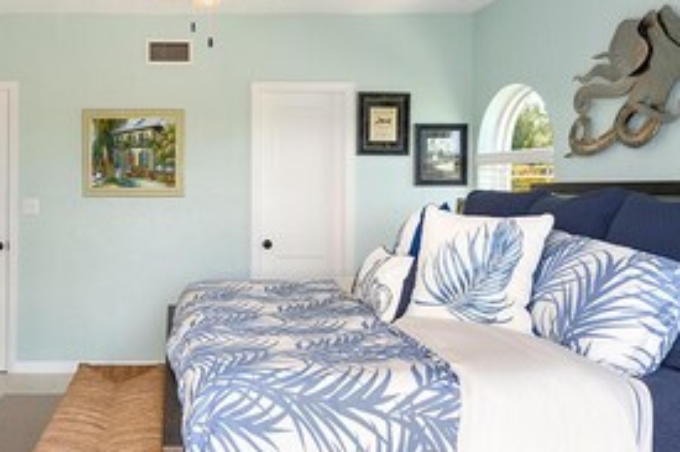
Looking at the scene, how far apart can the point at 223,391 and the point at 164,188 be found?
8.93 ft

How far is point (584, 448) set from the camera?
1779 millimetres

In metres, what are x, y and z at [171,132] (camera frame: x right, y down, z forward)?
(-1.19, -0.66, 4.05)

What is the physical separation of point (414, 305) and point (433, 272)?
0.15m

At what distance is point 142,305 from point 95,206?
769 millimetres

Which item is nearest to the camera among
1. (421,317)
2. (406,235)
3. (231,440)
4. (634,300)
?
(231,440)

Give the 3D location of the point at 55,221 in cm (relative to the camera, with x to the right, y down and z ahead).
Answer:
(-199, -3, 389)

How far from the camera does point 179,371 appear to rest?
6.61 ft

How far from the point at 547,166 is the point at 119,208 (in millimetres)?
2728

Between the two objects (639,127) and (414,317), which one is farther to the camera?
(639,127)

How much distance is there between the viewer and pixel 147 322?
411cm

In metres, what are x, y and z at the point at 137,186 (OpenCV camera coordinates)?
(-1.43, -0.28, 4.02)

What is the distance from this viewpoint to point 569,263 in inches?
91.4

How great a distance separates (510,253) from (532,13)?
6.70ft

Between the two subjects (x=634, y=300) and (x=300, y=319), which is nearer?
(x=634, y=300)

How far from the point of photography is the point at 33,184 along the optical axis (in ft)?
12.6

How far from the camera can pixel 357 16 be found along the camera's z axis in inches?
172

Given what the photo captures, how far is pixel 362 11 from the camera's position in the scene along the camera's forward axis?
4.30m

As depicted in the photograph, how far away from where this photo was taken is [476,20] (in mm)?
4561

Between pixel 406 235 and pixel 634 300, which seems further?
pixel 406 235

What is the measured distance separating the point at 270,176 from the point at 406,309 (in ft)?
6.42

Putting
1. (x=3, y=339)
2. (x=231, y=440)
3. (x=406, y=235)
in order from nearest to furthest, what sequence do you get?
(x=231, y=440), (x=406, y=235), (x=3, y=339)

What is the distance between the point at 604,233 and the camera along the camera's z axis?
2.67 metres
